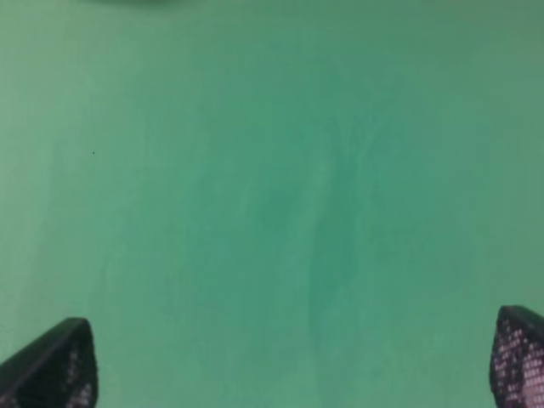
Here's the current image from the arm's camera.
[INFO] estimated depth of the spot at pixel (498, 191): 38.9 cm.
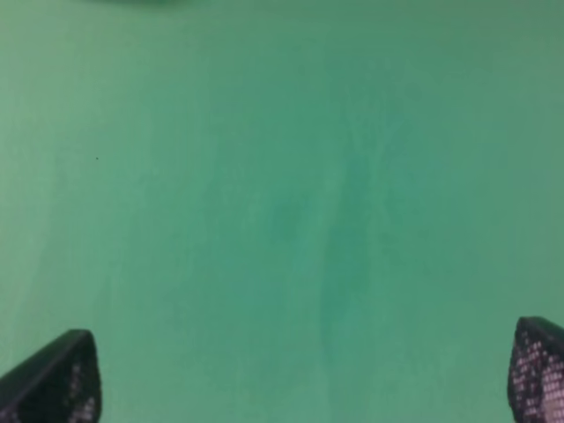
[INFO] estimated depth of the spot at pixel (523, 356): 12.1 cm.
